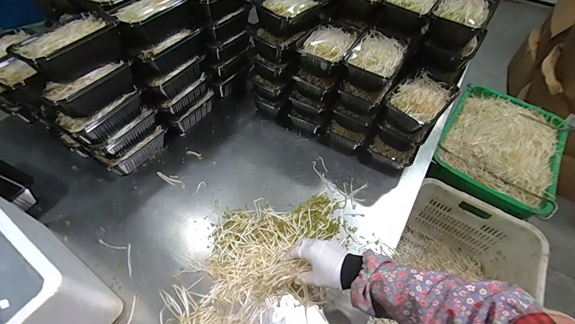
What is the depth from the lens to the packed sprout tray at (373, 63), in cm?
67.2
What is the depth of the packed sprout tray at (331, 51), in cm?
70.3
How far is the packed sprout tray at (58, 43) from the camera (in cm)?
56.5
